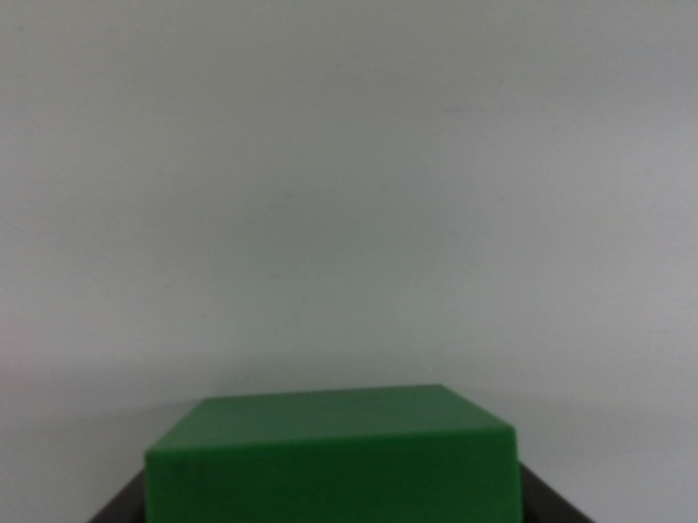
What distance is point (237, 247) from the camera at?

14.6cm, roughly.

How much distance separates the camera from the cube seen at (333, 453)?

The camera is 10.0cm from the cube seen at (333, 453).

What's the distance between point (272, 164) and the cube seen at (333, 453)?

approx 7.0cm

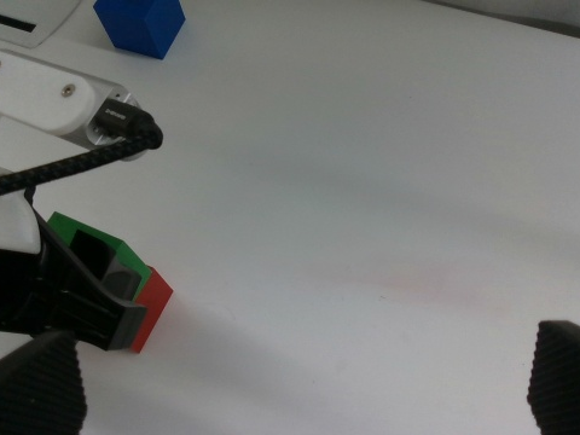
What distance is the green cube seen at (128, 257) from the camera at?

32.0cm, roughly.

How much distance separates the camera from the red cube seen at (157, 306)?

The camera is 39.0cm from the red cube seen at (157, 306).

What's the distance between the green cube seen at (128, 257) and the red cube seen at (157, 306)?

approx 8.1cm

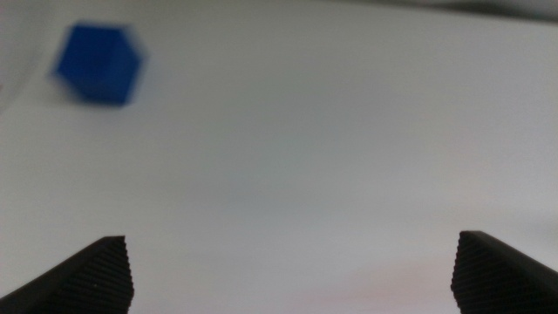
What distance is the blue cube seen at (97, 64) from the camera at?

33.9cm, roughly.

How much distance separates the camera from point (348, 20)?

The camera is 39.1cm from point (348, 20).

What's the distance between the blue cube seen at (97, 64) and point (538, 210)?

approx 39.5cm

